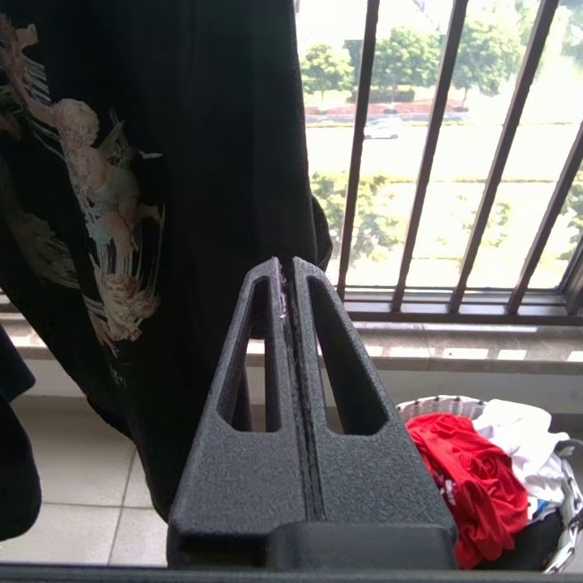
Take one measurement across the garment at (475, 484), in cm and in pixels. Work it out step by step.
Actual span ~ 24.1 cm
Opposite edges: (448, 413), (501, 553)
Span in the image = sqrt((501 - 448)**2 + (553 - 413)**2) = 150 px
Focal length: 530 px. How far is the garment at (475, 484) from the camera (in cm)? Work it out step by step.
Depth = focal length * actual span / span in the image = 530 * 24.1 / 150 = 85.2 cm
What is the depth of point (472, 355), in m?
1.122
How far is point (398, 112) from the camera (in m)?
0.893
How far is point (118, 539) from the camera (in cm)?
114.7
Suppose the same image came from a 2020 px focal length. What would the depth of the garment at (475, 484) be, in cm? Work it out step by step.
Depth = focal length * actual span / span in the image = 2020 * 24.1 / 150 = 324.5 cm
